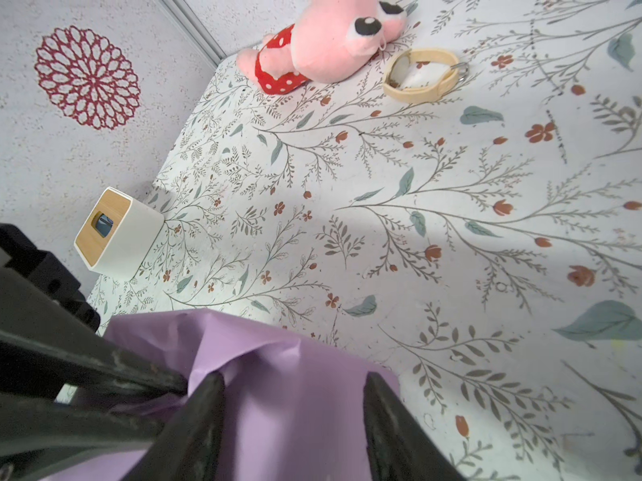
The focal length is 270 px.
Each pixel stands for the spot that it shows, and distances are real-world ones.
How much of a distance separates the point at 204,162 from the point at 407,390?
43.9 cm

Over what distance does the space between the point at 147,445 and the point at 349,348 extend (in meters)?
0.152

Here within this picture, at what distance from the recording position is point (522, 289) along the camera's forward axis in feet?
0.591

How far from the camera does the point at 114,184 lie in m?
0.547

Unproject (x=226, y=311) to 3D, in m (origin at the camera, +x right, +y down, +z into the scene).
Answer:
(-0.107, 0.074, 0.293)

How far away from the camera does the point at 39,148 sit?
0.442 metres

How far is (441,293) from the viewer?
0.200 meters

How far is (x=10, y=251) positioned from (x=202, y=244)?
0.259 m

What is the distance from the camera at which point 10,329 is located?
0.079 m

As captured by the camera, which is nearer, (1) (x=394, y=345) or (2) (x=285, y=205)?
(1) (x=394, y=345)

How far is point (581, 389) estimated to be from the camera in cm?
15.3

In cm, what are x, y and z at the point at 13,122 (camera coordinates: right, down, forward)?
(-53.7, -19.3, 40.9)

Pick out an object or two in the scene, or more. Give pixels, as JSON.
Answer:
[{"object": "beige ring", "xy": [421, 75]}, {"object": "paper", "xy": [286, 396]}]

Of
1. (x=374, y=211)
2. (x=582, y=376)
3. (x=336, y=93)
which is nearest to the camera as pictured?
(x=582, y=376)

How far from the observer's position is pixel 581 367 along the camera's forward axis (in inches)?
6.15

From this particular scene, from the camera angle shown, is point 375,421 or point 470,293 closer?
point 375,421

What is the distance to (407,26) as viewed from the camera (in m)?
0.328

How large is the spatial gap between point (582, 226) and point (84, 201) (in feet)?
2.398
